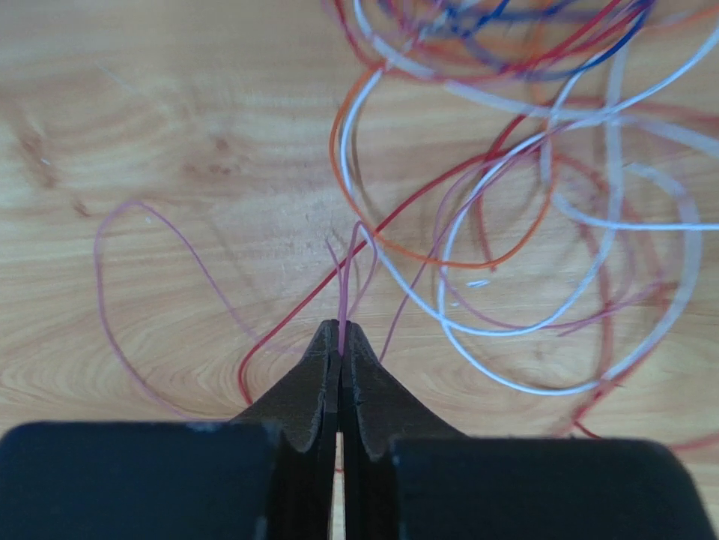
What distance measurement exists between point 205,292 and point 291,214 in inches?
2.28

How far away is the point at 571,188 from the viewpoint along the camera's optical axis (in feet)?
0.65

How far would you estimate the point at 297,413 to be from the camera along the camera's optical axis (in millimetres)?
80

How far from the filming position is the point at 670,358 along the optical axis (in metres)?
0.21

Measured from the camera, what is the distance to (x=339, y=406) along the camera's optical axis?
0.280 ft

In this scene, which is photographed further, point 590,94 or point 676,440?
point 676,440

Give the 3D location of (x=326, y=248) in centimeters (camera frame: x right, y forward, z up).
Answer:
(-1.5, 21.6, 0.9)

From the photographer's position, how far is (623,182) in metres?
0.19

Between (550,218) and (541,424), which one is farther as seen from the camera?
(541,424)

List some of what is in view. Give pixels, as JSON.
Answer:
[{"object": "single pink-purple cable", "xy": [343, 295]}]

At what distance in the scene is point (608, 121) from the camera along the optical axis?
0.19 metres

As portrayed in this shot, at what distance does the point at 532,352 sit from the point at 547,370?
11 mm

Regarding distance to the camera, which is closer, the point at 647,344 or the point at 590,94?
the point at 590,94

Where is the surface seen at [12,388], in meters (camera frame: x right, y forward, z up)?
(-0.192, 0.260, -0.066)

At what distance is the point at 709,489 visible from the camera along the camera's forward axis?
0.23m

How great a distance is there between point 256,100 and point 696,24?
6.56 inches

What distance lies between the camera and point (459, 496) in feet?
0.10

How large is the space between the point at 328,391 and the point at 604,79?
165mm
